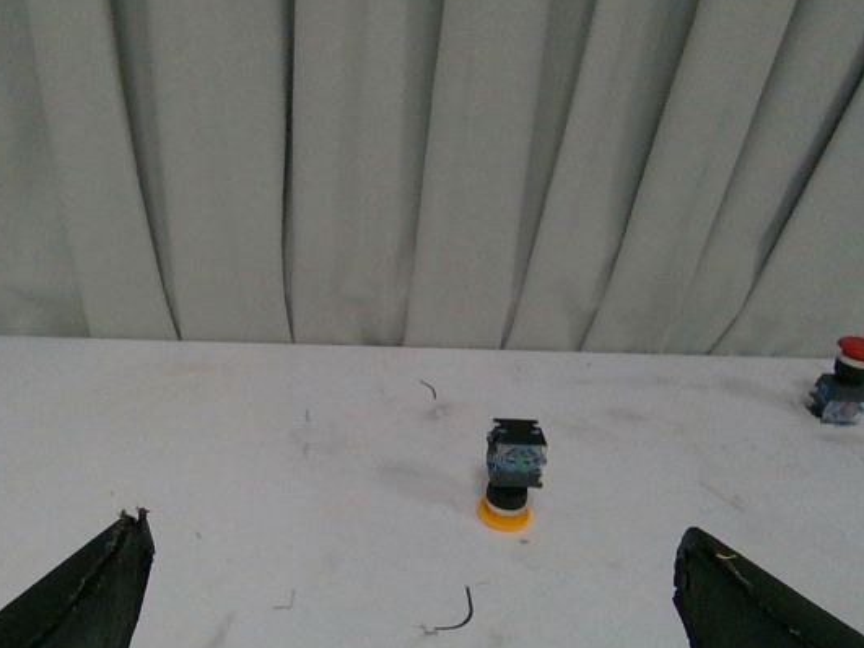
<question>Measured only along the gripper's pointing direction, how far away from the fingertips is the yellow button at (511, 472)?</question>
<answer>Around 0.276 meters.</answer>
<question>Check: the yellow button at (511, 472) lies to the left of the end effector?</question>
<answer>No.</answer>
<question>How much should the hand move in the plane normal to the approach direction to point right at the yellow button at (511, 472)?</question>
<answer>Right by 0.105 meters, down by 0.204 meters.</answer>
